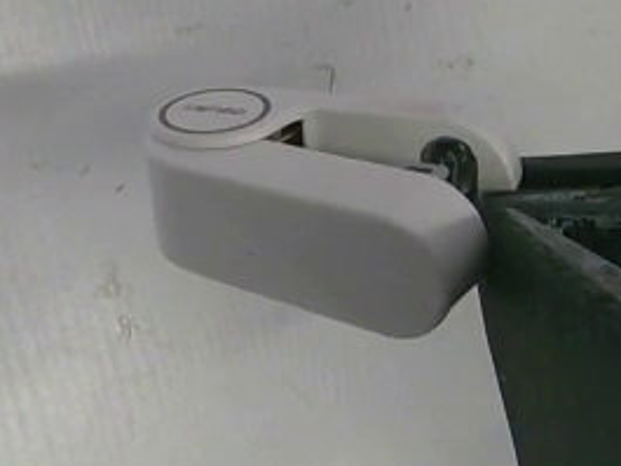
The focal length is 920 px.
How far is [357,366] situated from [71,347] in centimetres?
10.4

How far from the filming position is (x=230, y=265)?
16.1cm

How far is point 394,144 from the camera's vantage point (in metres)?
0.165

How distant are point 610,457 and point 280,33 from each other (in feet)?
0.652

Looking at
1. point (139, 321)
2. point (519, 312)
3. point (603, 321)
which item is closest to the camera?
point (603, 321)

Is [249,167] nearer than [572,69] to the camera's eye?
Yes

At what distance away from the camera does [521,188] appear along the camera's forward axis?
0.547 feet

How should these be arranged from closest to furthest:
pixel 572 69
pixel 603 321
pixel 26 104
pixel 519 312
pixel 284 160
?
pixel 603 321, pixel 519 312, pixel 284 160, pixel 26 104, pixel 572 69

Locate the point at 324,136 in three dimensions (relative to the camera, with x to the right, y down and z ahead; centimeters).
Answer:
(0.2, -1.8, 16.8)

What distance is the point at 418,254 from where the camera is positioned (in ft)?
0.463

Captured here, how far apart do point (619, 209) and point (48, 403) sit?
164 mm

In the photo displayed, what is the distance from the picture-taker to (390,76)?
0.310 m

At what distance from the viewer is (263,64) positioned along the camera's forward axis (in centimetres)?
27.8

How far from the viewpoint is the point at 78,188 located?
9.76 inches

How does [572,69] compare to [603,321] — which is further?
[572,69]

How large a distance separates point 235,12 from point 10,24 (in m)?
0.070

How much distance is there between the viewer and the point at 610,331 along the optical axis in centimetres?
10.4

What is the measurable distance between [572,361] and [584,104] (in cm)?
27.6

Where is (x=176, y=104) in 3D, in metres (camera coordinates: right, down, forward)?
(-0.025, -0.024, 0.170)

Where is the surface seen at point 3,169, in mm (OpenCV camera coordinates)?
(-80, -16, 234)

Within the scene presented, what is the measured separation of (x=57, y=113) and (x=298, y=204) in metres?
0.117

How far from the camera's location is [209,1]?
26.4 cm

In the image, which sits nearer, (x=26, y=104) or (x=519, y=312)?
(x=519, y=312)
